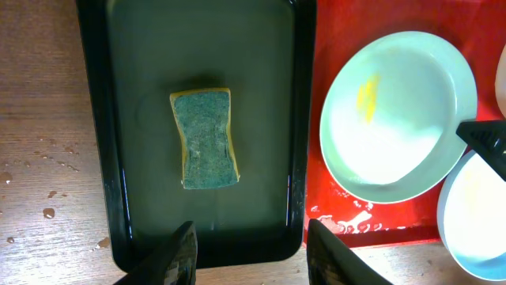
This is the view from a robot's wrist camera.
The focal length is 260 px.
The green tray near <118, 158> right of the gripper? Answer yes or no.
No.
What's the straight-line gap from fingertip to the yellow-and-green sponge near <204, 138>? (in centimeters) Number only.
15.6
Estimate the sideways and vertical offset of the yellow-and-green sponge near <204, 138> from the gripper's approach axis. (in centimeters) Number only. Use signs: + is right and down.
[-4.6, 3.0]
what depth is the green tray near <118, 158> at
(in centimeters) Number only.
25.1
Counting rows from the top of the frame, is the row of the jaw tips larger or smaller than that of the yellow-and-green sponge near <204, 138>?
Larger.
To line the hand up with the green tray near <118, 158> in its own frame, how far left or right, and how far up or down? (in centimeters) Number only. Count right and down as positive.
[-13.2, 5.2]
